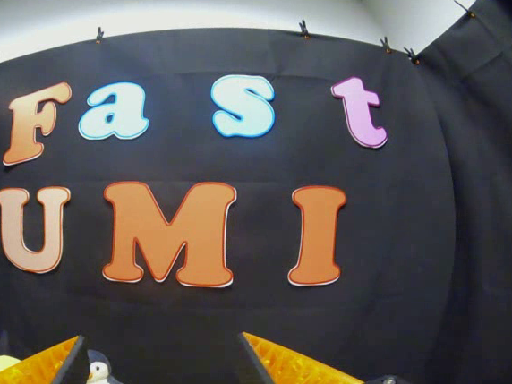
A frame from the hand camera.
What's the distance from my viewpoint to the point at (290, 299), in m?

About 0.775 m

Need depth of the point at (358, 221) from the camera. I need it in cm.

About 84.4 cm

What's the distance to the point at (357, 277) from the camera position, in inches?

About 32.0 in

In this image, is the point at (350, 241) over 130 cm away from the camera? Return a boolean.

False

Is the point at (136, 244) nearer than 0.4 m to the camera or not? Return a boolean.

False

